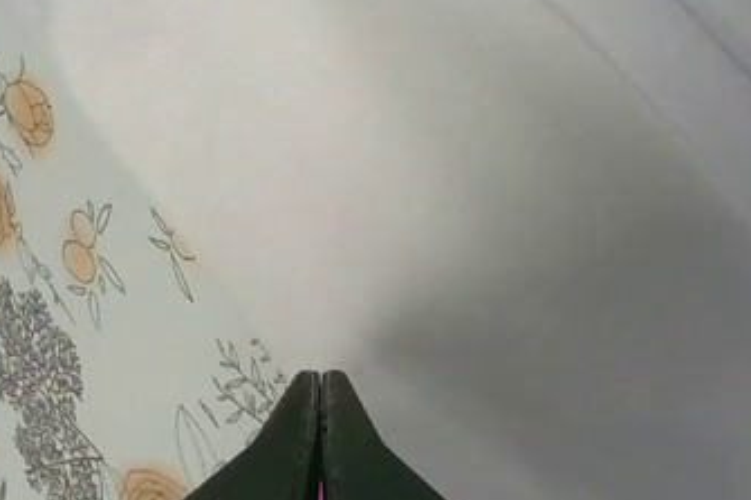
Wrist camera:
The fingertips would draw level with the white cloth at pixel (633, 254) after a forward move of 0.6 cm.
Relative to the jaws, the side-to-side position of the white cloth at pixel (633, 254) is 4.7 cm right.
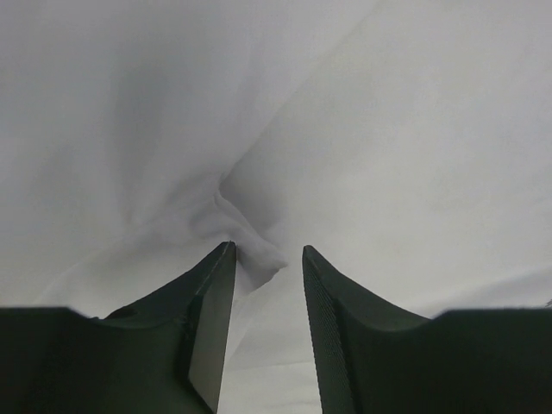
The fingertips would draw level with the white fabric at pixel (398, 118) after a forward move of 4.7 cm.
Relative to the jaws, the side-to-side position of the white fabric at pixel (398, 118) is 5.9 cm right.
